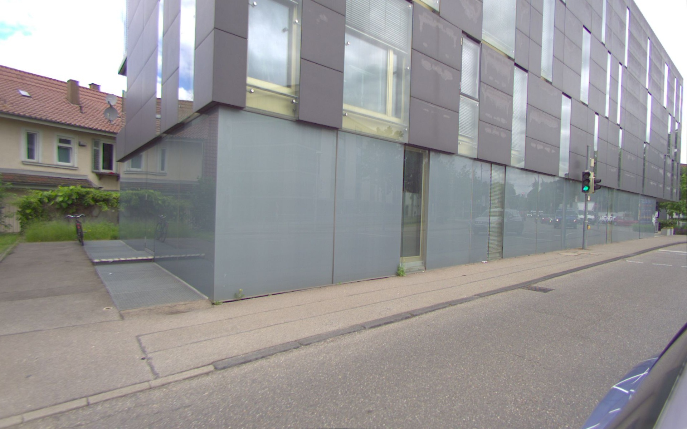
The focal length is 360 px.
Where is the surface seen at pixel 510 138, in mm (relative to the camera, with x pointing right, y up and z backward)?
(5362, 2167, -11125)

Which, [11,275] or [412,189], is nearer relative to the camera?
[11,275]

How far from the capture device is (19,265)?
7.65 m

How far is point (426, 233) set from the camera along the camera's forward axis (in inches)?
357

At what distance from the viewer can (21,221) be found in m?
14.3

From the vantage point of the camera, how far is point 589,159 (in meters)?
15.4

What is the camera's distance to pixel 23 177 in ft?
56.8

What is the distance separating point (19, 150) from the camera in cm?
1746

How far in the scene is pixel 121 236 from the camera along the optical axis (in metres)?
14.3

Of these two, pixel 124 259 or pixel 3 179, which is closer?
pixel 124 259

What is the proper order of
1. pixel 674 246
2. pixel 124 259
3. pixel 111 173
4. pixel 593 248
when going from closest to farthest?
pixel 124 259
pixel 593 248
pixel 674 246
pixel 111 173

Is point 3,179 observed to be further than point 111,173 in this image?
No

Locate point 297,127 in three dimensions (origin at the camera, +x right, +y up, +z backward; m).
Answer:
(-0.75, 1.45, -6.46)

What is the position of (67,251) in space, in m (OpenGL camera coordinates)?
(-7.63, -1.10, -10.00)

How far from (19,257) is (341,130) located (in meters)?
8.45

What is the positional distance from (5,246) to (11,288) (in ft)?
21.2

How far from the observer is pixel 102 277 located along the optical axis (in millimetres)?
6713

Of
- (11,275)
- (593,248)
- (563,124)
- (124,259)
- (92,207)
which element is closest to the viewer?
(11,275)

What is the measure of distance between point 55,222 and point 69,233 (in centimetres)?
69

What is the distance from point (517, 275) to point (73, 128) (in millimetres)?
22406

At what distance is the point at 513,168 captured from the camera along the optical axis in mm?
11701

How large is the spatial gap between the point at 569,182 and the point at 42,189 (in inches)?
987

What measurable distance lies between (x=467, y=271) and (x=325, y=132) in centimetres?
486
